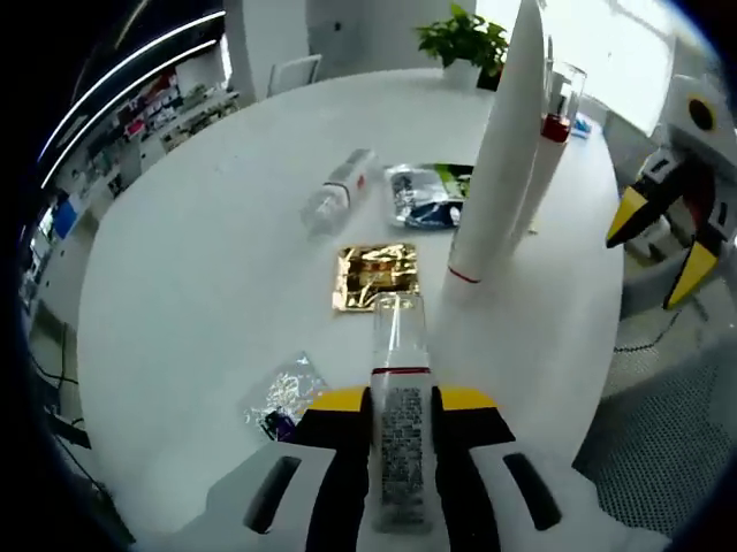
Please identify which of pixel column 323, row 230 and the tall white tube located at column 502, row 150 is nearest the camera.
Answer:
tall white tube located at column 502, row 150
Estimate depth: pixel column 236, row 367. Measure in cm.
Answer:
14.5
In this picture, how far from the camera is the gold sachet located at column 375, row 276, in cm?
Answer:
18.8
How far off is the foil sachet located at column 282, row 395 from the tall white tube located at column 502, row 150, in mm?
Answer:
179
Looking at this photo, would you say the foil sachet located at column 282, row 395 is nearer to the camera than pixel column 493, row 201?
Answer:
nope
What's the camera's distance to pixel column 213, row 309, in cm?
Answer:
16.9
